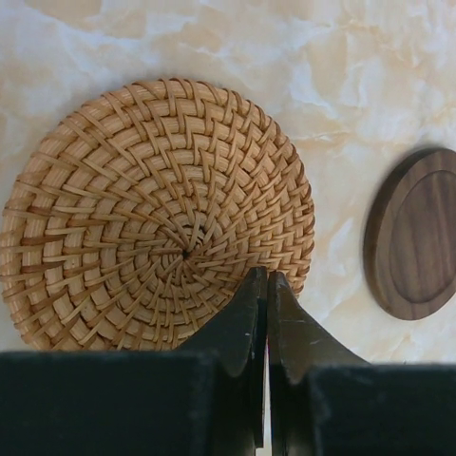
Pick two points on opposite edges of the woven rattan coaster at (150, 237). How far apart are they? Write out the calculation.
True size ≈ 10.2 cm
Opposite edges: (0, 277), (297, 155)
Size in pixels = √((297 - 0)² + (277 - 155)²) = 321 px
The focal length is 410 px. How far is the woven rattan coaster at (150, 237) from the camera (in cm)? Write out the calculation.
Depth = focal length · true size / size in pixels = 410 · 10.2 / 321 = 13.0 cm
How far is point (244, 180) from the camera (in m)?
0.143
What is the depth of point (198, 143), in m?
0.131
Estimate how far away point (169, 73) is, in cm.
12.7
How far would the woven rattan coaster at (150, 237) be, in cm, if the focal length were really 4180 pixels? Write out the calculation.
Depth = focal length · true size / size in pixels = 4180 · 10.2 / 321 = 132.8 cm
